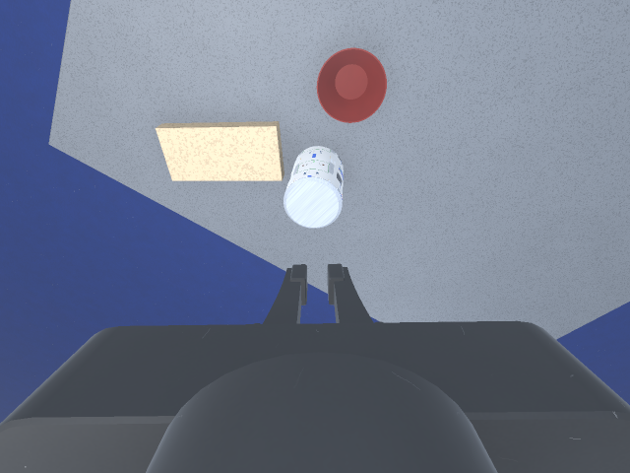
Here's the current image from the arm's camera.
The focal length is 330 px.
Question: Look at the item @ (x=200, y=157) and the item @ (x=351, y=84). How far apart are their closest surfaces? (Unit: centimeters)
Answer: 7.0

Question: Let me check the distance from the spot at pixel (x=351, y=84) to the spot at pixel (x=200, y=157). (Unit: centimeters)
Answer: 23.5

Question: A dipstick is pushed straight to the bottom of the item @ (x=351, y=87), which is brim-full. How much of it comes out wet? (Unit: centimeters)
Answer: 3.1

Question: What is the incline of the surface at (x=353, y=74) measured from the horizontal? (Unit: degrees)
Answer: 0

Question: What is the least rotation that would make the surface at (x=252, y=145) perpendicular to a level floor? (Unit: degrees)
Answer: 90

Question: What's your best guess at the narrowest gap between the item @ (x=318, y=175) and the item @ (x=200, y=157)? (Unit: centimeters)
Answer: 1.6

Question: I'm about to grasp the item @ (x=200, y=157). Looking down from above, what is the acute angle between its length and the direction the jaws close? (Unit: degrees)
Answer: 2

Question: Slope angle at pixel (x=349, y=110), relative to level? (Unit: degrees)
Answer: 57

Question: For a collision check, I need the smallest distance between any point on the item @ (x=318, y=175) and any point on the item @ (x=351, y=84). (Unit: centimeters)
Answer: 4.9

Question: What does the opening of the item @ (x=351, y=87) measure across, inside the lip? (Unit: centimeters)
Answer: 8.1

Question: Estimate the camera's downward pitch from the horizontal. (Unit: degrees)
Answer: 54

